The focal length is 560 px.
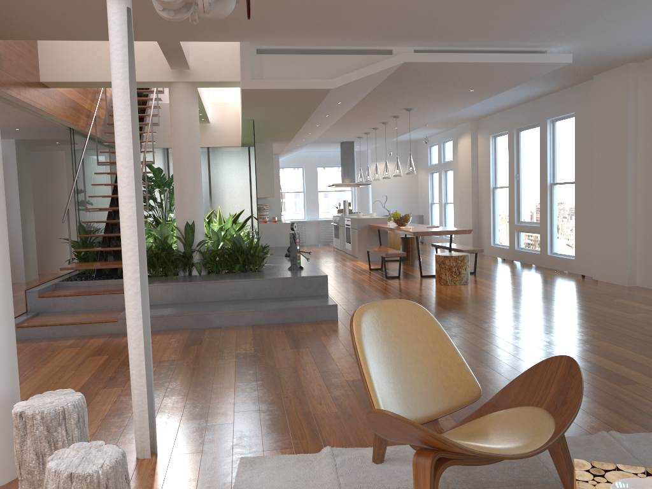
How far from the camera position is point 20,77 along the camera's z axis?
5601 millimetres

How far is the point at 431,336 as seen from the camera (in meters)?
2.40

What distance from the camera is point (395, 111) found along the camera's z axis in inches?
342

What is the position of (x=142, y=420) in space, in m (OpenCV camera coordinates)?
(-0.85, 0.82, 2.62)

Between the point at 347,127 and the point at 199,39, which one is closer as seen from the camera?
the point at 199,39

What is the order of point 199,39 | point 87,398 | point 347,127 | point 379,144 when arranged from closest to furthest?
point 87,398 < point 199,39 < point 347,127 < point 379,144

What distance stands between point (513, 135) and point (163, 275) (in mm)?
6546

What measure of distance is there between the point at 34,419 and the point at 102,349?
269 centimetres

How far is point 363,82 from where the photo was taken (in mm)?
5939

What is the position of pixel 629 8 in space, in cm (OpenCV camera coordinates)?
(256, -199, 476)

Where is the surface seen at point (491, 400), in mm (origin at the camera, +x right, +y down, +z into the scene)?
(675, 636, 2297)

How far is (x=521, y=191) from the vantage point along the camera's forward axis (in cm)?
990

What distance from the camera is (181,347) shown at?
4.68 m

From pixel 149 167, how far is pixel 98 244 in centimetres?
202

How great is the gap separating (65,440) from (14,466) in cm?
52

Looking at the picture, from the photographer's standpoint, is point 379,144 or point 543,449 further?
point 379,144

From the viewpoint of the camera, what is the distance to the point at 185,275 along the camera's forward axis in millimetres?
6564

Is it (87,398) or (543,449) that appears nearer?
(543,449)

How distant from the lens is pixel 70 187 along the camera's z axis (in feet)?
33.9

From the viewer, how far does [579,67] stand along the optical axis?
6909mm

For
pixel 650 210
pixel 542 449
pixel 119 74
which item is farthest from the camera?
pixel 650 210

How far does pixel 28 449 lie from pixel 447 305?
15.3 ft

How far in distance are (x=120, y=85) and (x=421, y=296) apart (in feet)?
16.1
